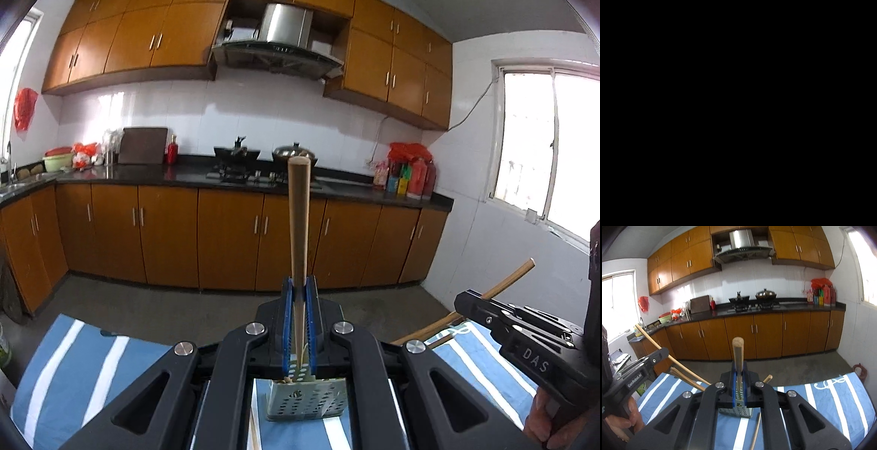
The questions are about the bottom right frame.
Q1. hey which is further back, the spot at pixel (732, 271) or the pale green perforated utensil holder at (738, 411)
A1. the spot at pixel (732, 271)

Q2. Is the spot at pixel (671, 326) in front of the spot at pixel (676, 355), as seen from the camera?
A2. yes

Q3. Nearer to camera: the spot at pixel (670, 297), or the spot at pixel (763, 341)?
A3. the spot at pixel (763, 341)

Q4. Determine whether the spot at pixel (772, 252) is located at a distance greater than 0.5 m from the camera.
A4. yes

Q5. Range to the spot at pixel (782, 354)?
A5. 1.5 m

Q6. Measure the pale green perforated utensil holder at (738, 411) to the spot at pixel (670, 297), straight line.
A6. 2.5 m

